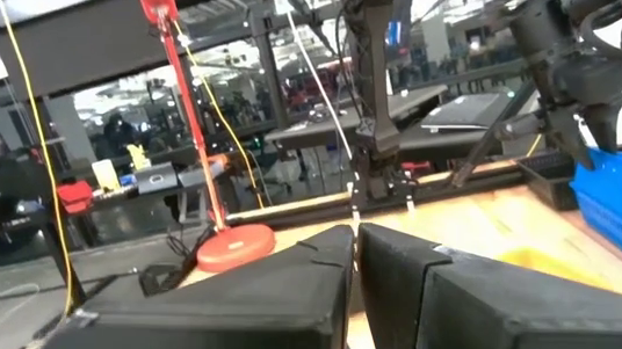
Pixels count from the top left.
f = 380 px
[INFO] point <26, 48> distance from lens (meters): 2.9
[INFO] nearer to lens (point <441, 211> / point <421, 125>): point <441, 211>
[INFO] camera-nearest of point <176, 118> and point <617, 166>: point <617, 166>
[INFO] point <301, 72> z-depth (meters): 2.6
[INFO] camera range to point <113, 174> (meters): 2.1
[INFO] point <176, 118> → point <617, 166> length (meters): 3.0
